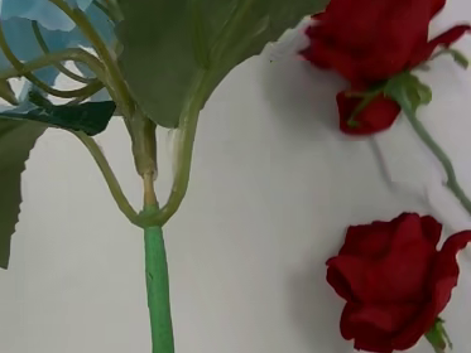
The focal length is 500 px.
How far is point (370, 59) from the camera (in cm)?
27.6
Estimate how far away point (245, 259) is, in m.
0.327
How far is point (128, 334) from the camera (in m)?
0.323
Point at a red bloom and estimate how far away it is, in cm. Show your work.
Position in the image: (395, 285)
Edges: (364, 349), (413, 213)
Apparent size = √((413 − 364)² + (349 − 213)²) = 145 px
True size ≈ 8.5 cm
Depth = focal length × true size / apparent size = 500 × 8.5 / 145 = 29.3 cm
